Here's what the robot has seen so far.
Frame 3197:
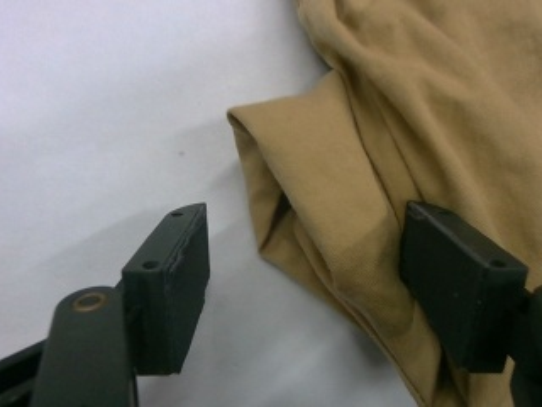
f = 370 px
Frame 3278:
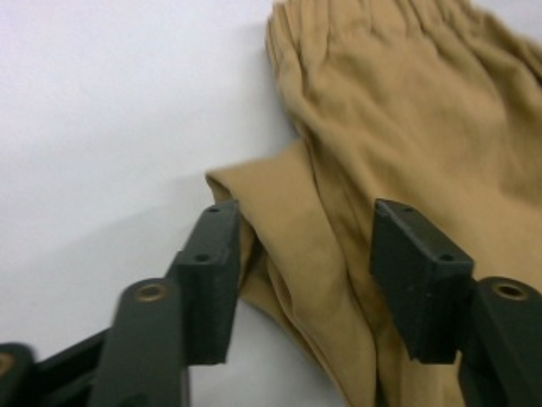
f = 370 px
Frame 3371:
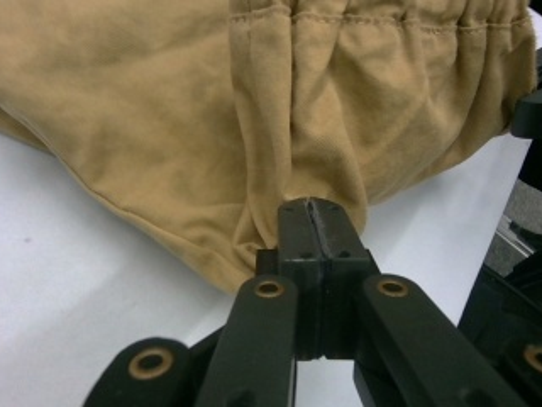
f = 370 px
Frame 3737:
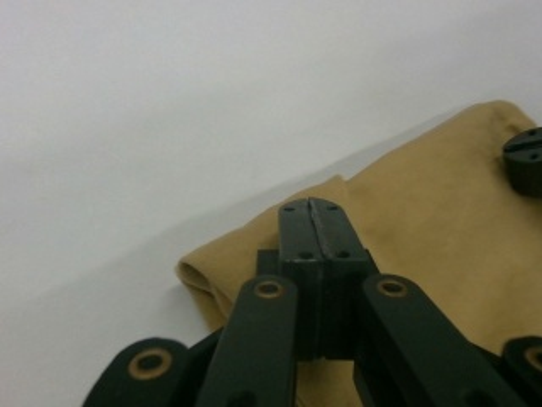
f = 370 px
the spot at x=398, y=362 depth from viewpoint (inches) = 2.1
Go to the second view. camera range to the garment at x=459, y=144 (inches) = 6.8
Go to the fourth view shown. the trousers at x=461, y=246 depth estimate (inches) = 5.2
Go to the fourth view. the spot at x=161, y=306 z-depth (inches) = 4.8
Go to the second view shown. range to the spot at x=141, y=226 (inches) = 5.5
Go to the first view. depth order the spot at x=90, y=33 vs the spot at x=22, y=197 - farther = spot at x=90, y=33
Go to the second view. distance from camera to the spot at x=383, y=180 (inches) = 5.4
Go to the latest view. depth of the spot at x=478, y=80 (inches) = 8.7
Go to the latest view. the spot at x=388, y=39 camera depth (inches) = 8.6
